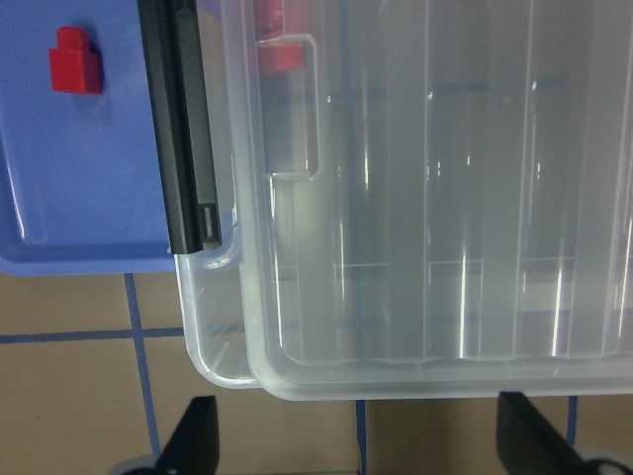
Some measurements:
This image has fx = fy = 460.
1. How far must I push the gripper forward so the fingertips line up with the red block? Tell me briefly.
About 267 millimetres.
2. Gripper-to-red block alignment offset, please. Reply in plain English.
Needs 229 millimetres to the left and 182 millimetres up to point at the red block.
